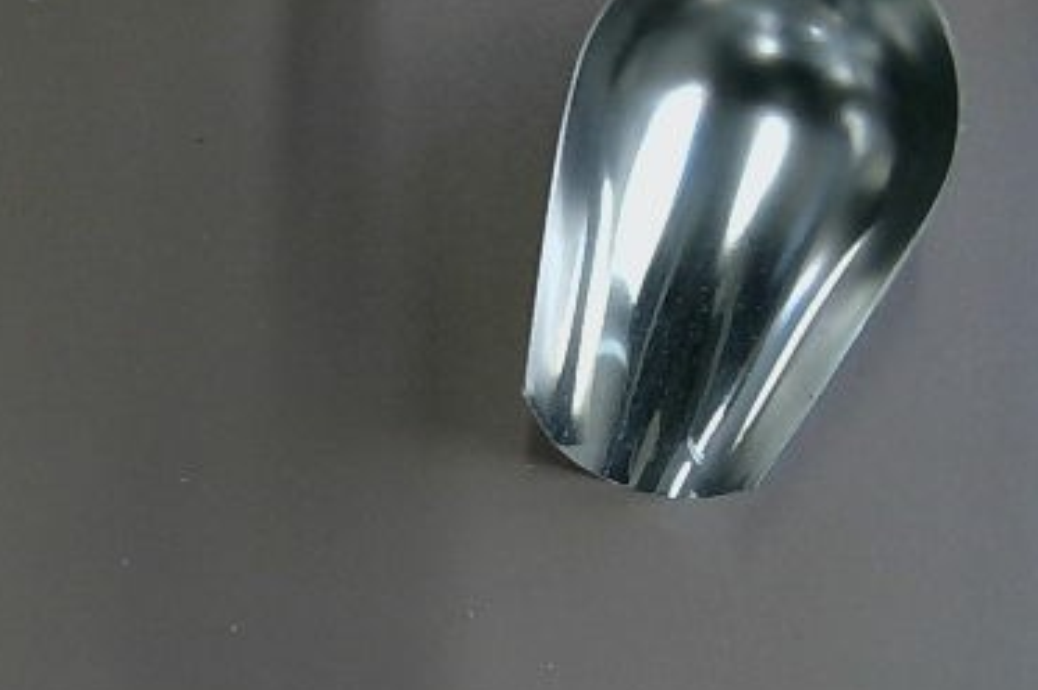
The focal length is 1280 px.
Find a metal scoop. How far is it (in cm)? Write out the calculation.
Pixel: (766, 90)
Opposite edges: (566, 122), (934, 200)
Apparent size = √((934 - 566)² + (200 - 122)²) = 376 px
Real size ≈ 9.5 cm
Depth = focal length · real size / apparent size = 1280 · 9.5 / 376 = 32.3 cm
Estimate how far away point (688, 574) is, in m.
0.360
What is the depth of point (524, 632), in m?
0.361
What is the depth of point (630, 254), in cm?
33.7
